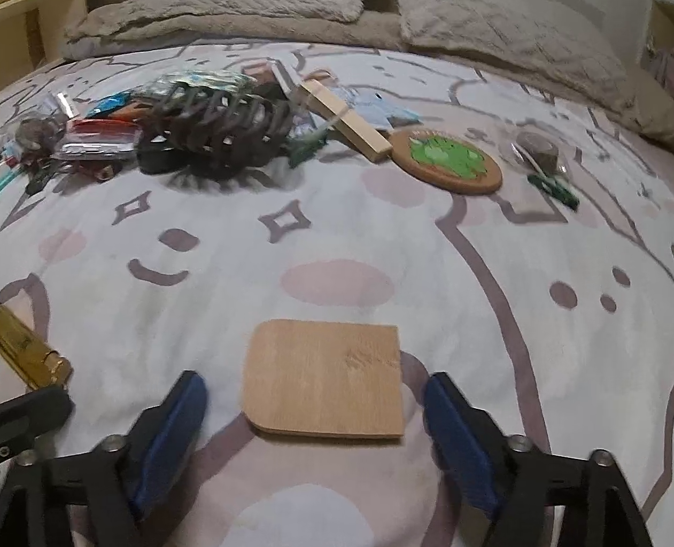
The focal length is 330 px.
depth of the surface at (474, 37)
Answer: 54.2cm
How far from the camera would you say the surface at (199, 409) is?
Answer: 9.4cm
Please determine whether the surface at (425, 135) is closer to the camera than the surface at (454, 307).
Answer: No
